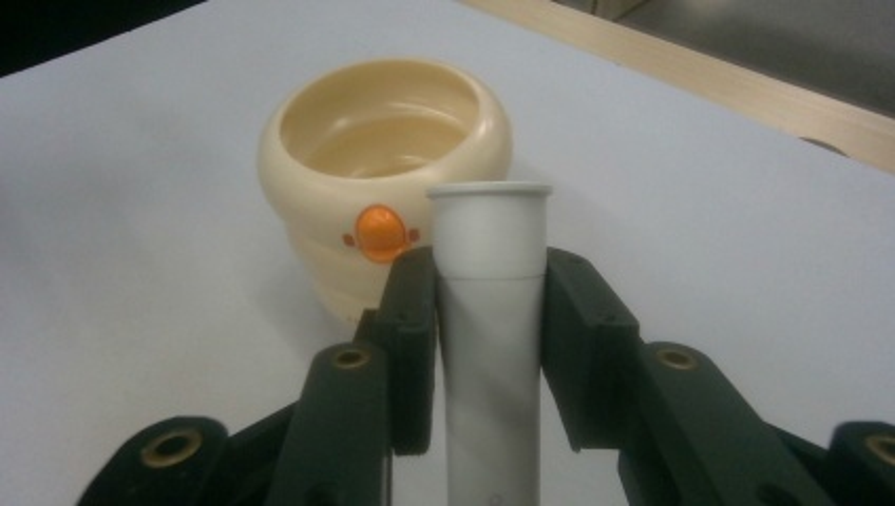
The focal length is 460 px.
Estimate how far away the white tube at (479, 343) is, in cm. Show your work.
Real span: about 1.8 cm
Edge pixels: (444, 343), (539, 343)
Apparent span = 539 - 444 = 95 px
Distance from the camera = focal length * real span / apparent span = 460 * 1.8 / 95 = 8.7 cm
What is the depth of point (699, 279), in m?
0.245
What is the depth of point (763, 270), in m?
0.246
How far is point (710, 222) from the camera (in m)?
0.269
